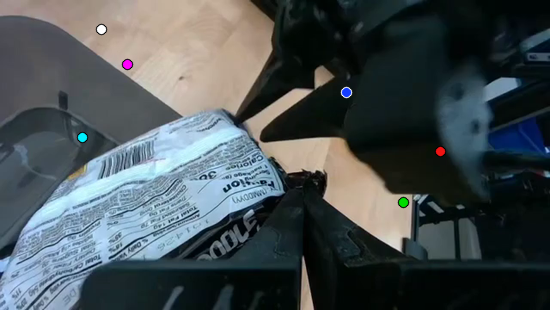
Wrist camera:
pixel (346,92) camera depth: 0.172 m
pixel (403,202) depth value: 0.438 m
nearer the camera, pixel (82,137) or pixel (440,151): Pixel (440,151)
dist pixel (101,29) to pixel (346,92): 0.241 m
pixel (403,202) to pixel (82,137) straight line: 0.426 m
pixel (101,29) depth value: 0.261 m
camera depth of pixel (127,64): 0.263 m
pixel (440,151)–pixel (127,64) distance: 0.276 m
